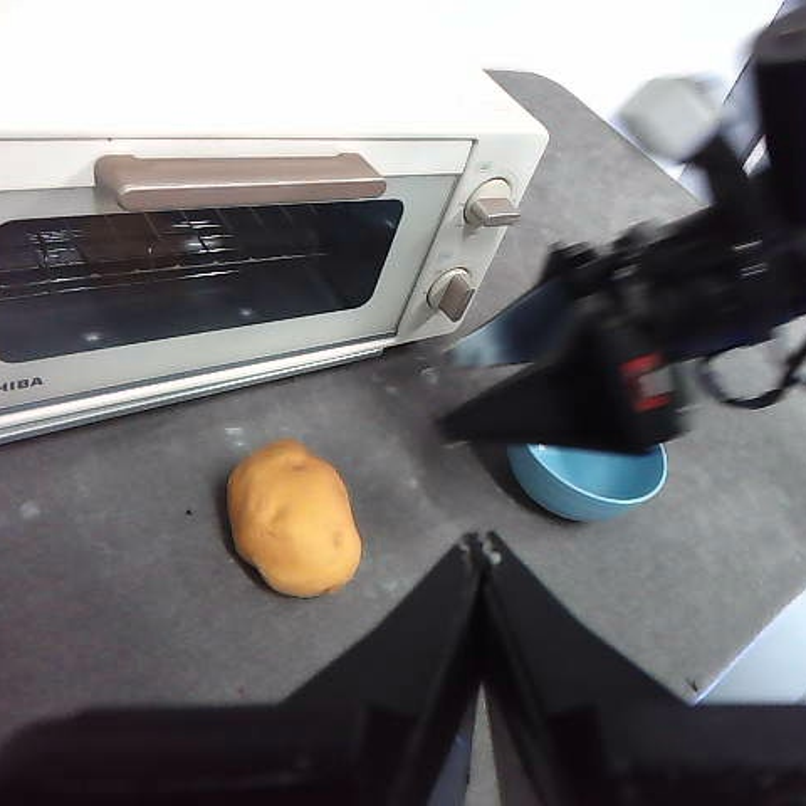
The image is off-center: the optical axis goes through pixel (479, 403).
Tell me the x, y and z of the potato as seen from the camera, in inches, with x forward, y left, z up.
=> (16.0, 4.0, -2.2)
